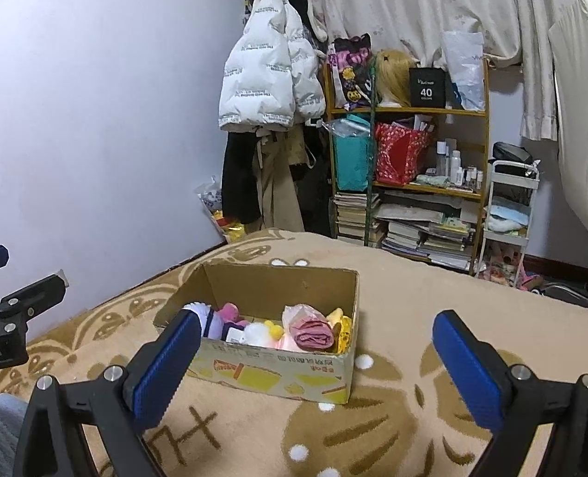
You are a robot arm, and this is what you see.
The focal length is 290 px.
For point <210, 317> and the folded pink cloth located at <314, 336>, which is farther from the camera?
Looking at point <210, 317> and the folded pink cloth located at <314, 336>, the one further back is point <210, 317>.
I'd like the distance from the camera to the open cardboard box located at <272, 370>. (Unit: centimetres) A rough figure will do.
From the viewpoint of this photo, the open cardboard box located at <272, 370> is 30 centimetres away.
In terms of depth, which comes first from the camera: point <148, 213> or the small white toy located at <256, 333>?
For point <148, 213> versus the small white toy located at <256, 333>, closer to the camera is the small white toy located at <256, 333>.
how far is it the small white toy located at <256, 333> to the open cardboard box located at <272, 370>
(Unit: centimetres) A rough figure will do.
Straight-line distance, the small white toy located at <256, 333> to the open cardboard box located at <272, 370>: 5 centimetres.
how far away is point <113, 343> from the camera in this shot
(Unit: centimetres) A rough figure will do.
The estimated depth of point <113, 343> from the camera is 42 centimetres.
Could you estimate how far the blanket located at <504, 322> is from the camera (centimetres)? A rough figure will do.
The z-distance from the camera to the blanket located at <504, 322> is 37 centimetres.
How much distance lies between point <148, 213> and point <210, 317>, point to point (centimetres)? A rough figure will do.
As the crow flies, point <148, 213> to point <210, 317> is 111 centimetres.
